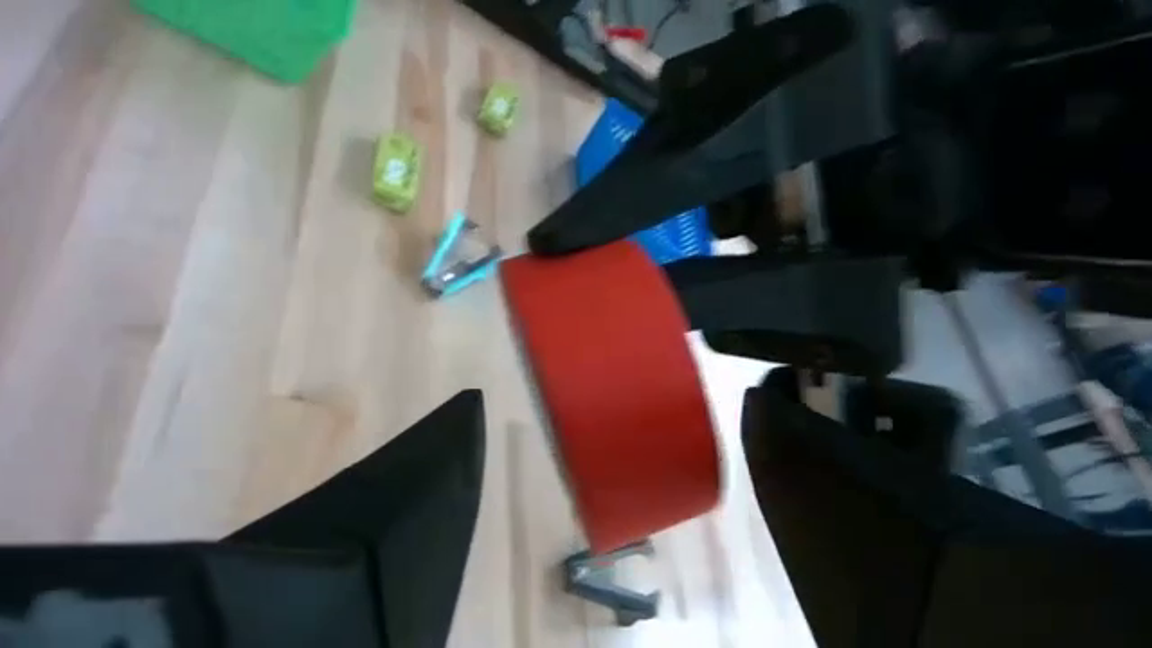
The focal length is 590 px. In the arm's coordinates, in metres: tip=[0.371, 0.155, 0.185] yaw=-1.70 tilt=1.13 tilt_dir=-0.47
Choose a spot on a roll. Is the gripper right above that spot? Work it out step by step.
Roll: at (612, 405)
Spot straight below the gripper: (629, 423)
Gap right in the picture ≈ -0.009 m
Gap up in the picture ≈ -0.002 m
Picture right, in the arm's axes = (cos(yaw), sin(yaw)) = (cos(-1.70), sin(-1.70)) = (-0.129, -0.992)
Picture up, in the arm's axes = (-sin(yaw), cos(yaw)) = (0.992, -0.129)
Move = gap right × picture right + gap up × picture up = -0.009 × (-0.129, -0.992) + (-0.002) × (0.992, -0.129) = (-0.001, 0.009) m
Goal = tip + move = (0.371, 0.155) + (-0.001, 0.009) = (0.370, 0.164) m
Distance to move = √((-0.001)² + 0.009²) = 0.009 m
Lined up (within 0.02 m)? 0.009 < 0.02, so yes
